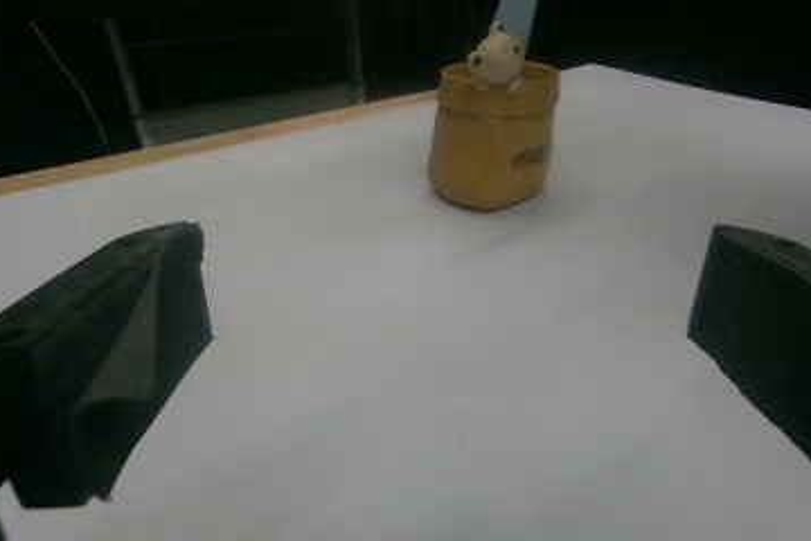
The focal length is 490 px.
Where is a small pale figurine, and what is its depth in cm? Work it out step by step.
Pixel: (496, 61)
Edge pixels: (479, 49), (522, 82)
Size in pixels = √((522 - 479)² + (82 - 49)²) = 54 px
Actual size ≈ 3.1 cm
Depth = focal length × actual size / size in pixels = 490 × 3.1 / 54 = 28.1 cm
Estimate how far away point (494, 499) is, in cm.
15.2
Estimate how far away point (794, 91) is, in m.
0.623
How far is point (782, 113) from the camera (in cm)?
48.6
